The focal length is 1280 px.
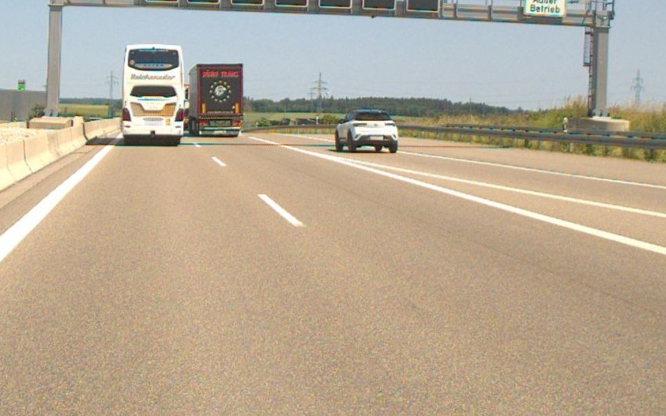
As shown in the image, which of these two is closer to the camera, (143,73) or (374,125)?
(374,125)

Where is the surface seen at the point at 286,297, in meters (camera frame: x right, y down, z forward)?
(-0.38, 0.69, 10.39)

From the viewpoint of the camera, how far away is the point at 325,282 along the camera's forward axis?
11.3m

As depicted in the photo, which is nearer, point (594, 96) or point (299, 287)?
point (299, 287)

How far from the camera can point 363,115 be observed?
46542mm

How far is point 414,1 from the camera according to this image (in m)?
54.5

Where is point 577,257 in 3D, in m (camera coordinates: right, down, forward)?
(2.52, 0.48, 13.68)

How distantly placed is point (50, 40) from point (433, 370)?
47.6 meters

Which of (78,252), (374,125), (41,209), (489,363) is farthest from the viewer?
(374,125)

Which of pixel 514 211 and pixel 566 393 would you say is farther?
pixel 514 211

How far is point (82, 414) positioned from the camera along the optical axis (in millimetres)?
6332

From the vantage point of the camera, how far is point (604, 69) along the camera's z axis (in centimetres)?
5623

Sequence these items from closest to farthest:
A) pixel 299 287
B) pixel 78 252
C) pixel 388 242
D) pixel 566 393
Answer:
pixel 566 393 → pixel 299 287 → pixel 78 252 → pixel 388 242

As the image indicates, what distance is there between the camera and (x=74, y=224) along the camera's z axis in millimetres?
16337

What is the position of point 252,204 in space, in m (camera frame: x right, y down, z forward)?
(-1.27, -0.06, 20.20)

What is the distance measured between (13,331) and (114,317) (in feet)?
2.81

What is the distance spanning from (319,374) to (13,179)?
18.9 meters

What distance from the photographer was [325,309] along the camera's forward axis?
9983 mm

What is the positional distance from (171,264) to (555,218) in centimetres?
777

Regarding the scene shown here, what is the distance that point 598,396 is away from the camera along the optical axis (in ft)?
23.4

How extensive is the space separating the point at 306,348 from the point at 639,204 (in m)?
14.0

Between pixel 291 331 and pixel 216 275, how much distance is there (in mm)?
2845

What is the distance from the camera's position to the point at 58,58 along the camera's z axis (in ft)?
174
